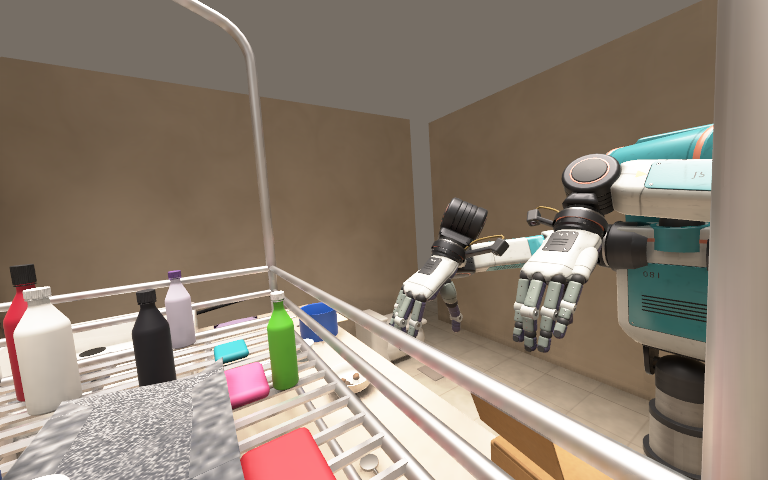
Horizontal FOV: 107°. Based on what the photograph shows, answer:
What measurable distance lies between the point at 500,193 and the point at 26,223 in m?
3.191

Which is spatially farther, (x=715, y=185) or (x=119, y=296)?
(x=119, y=296)

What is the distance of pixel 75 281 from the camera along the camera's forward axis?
174.0cm

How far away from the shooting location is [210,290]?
212.3 centimetres

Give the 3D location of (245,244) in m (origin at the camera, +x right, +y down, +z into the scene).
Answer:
(-1.073, 0.035, 2.237)

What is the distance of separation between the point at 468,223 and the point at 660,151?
1.370 feet

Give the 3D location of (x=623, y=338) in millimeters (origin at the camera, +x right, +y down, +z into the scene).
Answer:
(1571, 646, 1895)

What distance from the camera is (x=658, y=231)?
0.626 metres

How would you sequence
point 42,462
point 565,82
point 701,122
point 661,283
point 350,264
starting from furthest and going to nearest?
point 350,264
point 565,82
point 701,122
point 661,283
point 42,462

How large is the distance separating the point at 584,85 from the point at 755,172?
94.84 inches

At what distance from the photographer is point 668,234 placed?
609 mm

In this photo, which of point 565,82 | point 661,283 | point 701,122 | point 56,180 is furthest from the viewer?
point 565,82

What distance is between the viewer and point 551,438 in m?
0.192

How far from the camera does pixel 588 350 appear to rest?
2.079 m

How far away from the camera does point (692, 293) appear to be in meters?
0.604

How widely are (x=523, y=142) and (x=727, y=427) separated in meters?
2.561

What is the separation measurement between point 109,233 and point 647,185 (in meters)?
2.516

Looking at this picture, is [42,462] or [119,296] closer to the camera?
[42,462]

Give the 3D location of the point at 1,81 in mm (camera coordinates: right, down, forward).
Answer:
(-2063, -855, 1558)

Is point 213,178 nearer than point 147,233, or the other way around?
point 147,233

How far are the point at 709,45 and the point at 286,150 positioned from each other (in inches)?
103.46

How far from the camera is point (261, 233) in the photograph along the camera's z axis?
2.297 metres

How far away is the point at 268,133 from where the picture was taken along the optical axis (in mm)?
2296
